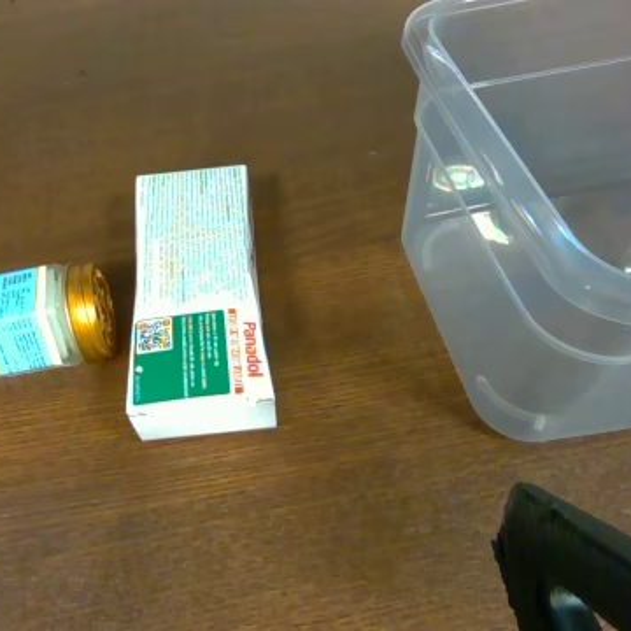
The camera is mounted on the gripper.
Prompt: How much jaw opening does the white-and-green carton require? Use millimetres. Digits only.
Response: 46

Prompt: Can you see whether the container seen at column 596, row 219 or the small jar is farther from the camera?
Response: container

